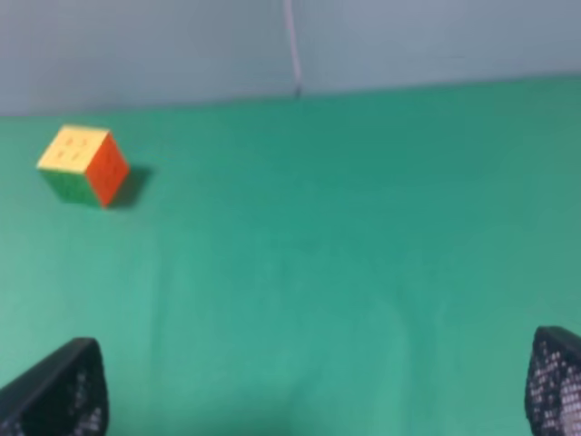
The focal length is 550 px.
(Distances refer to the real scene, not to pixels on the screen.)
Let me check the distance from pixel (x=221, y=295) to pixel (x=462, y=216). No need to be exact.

About 24cm apart.

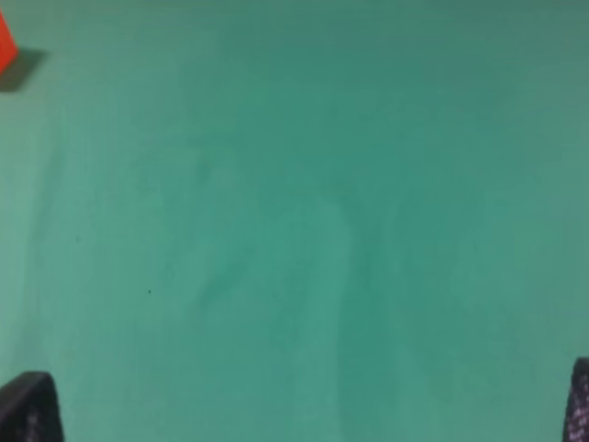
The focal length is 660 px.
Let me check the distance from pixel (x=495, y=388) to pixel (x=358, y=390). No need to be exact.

About 8cm apart.

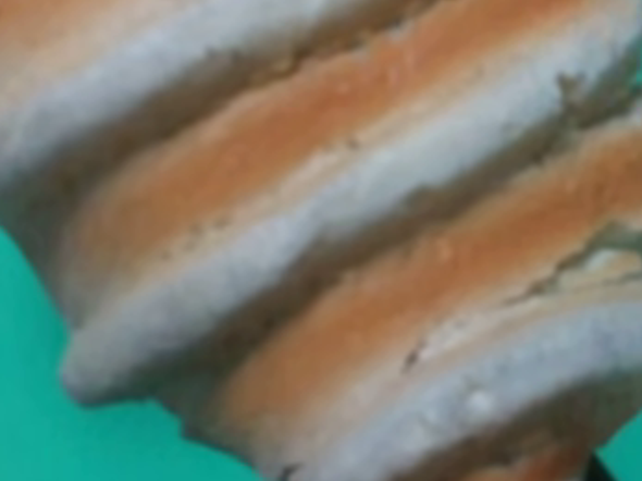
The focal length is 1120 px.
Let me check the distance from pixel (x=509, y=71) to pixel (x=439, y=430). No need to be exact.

About 3cm apart.

